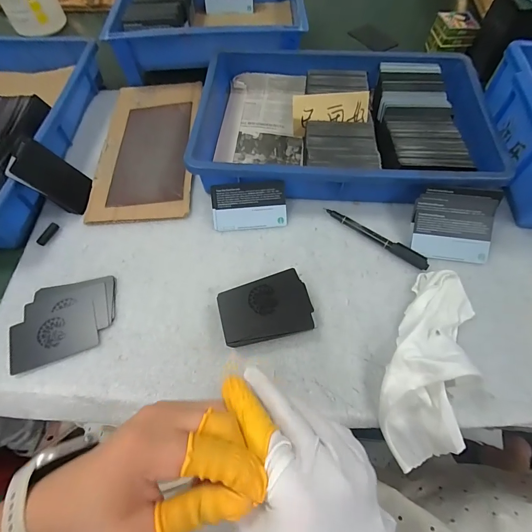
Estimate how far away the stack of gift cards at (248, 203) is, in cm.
39.9
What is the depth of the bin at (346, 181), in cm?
43.4
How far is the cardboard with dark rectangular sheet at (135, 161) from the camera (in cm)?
47.1
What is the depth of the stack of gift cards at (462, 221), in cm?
36.7
